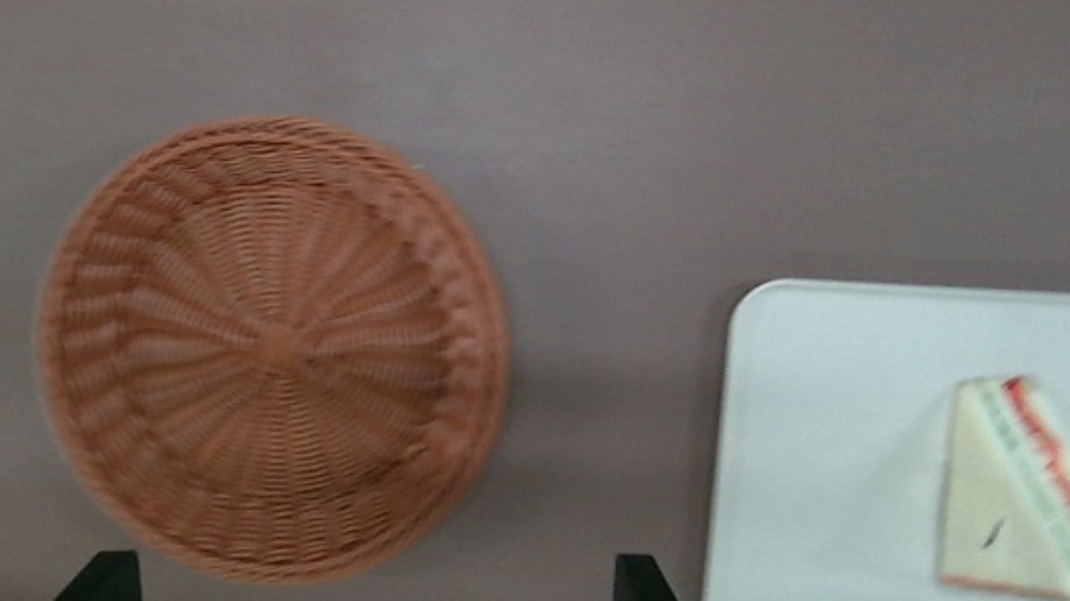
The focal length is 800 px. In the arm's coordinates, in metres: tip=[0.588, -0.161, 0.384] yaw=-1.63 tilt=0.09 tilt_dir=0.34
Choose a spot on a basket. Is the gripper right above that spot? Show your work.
Basket: at (273, 350)
Going straight down, the gripper lands at: (442, 342)
Offset right in the image ~ -0.113 m
Offset up in the image ~ -0.005 m
Image right, in the arm's axes = (cos(yaw), sin(yaw)) = (cos(-1.63), sin(-1.63)) = (-0.059, -0.998)
Image up, in the arm's axes = (-sin(yaw), cos(yaw)) = (0.998, -0.059)
Move = offset right * image right + offset up * image up = -0.113 * (-0.059, -0.998) + (-0.005) * (0.998, -0.059) = (0.002, 0.113) m
New position = tip + move = (0.588, -0.161) + (0.002, 0.113) = (0.590, -0.048) m
Distance to move = sqrt(0.002**2 + 0.113**2) = 0.113 m
Lined up (within 0.02 m)? 0.113 >= 0.02, so no
